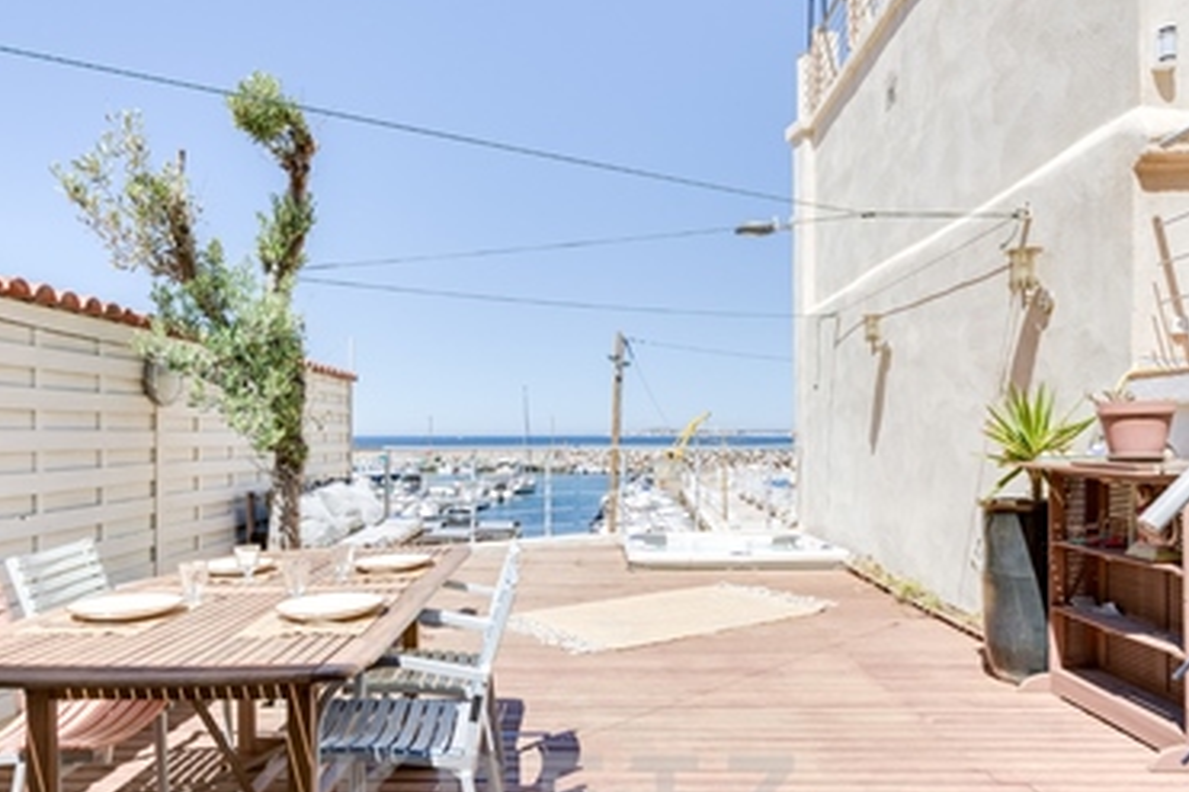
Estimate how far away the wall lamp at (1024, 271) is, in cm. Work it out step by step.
Edge pixels: (1024, 244), (1024, 298)
Actual size ≈ 29.9 cm
Size in pixels = 298 - 244 = 54 px
Focal length ≈ 780 px
Distance = focal length · actual size / size in pixels = 780 · 29.9 / 54 = 431.9 cm
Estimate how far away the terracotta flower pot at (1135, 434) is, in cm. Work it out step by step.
Edge pixels: (1097, 412), (1175, 412)
Actual size ≈ 31.8 cm
Size in pixels = 1175 - 1097 = 78 px
Distance = focal length · actual size / size in pixels = 780 · 31.8 / 78 = 318.0 cm
